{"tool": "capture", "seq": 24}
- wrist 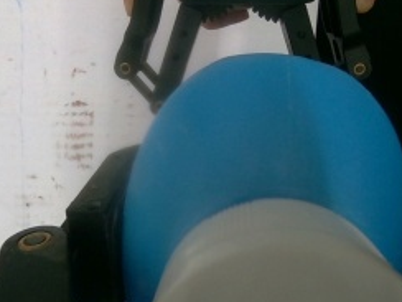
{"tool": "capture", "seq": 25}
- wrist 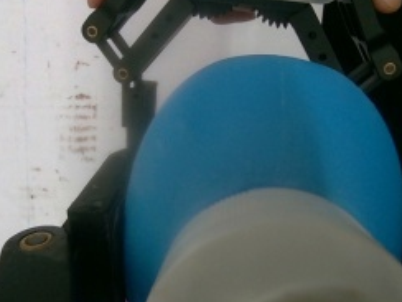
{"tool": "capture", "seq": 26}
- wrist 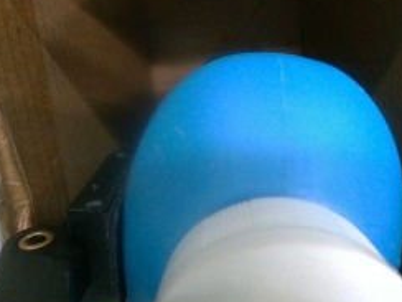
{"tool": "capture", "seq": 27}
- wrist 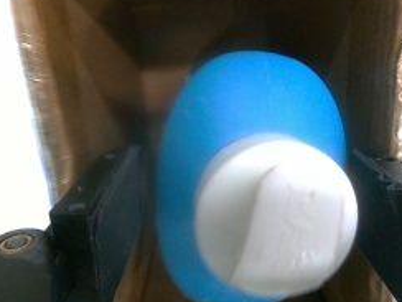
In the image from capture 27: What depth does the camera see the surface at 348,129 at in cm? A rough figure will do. 12
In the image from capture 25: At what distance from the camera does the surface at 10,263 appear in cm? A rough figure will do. 7
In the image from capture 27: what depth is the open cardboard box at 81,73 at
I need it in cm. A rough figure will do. 12
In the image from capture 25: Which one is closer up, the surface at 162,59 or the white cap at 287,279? white cap at 287,279
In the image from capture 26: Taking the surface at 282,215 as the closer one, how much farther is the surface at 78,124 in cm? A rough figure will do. 3
